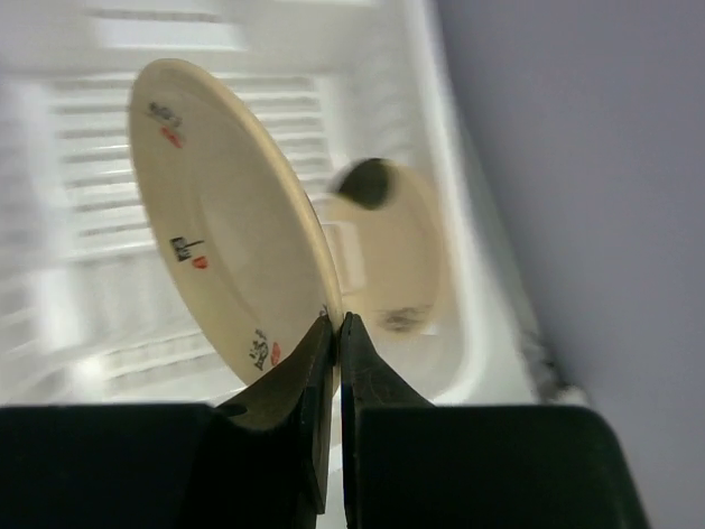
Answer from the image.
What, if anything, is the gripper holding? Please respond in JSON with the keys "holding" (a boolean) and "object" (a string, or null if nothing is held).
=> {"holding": true, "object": "plate"}
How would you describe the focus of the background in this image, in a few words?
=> Blurred and out of focus.
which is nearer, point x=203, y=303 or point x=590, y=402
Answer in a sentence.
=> Point x=203, y=303 is closer.
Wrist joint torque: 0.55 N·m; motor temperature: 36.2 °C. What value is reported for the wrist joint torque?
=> The reported wrist joint torque is 0.55 N·m.
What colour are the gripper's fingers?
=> The gripper's fingers are black.
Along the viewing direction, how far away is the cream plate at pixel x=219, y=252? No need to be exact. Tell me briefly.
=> Looks like 217 mm.
